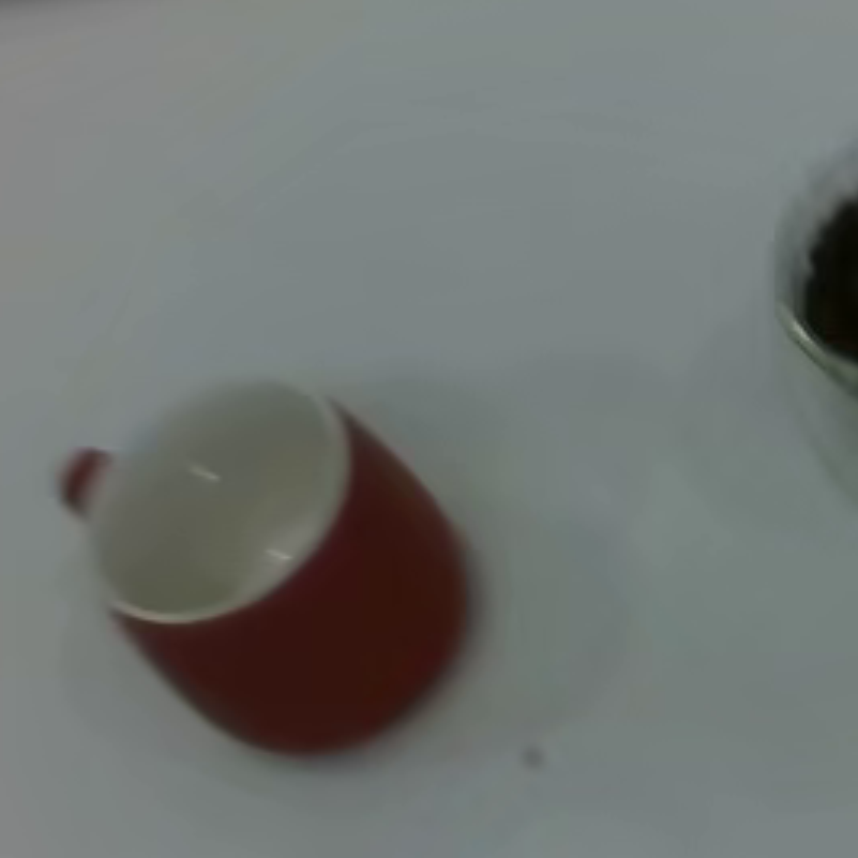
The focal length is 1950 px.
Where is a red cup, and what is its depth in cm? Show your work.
Pixel: (358, 599)
Edges: (202, 395), (361, 739)
Span in pixels = √((361 − 202)² + (739 − 395)²) = 379 px
Actual span ≈ 10.8 cm
Distance = focal length × actual span / span in pixels = 1950 × 10.8 / 379 = 55.6 cm
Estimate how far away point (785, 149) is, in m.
0.634
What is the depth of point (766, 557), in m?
0.562
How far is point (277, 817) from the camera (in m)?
0.574
